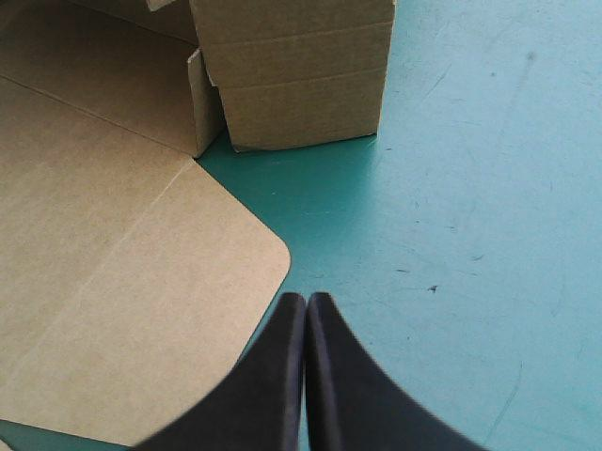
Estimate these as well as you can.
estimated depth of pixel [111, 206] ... 28.8 centimeters.
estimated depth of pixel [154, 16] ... 37.2 centimeters.
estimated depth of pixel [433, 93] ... 33.8 centimeters.
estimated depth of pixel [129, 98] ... 34.0 centimeters.
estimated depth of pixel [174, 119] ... 32.7 centimeters.
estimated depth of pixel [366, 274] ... 26.1 centimeters.
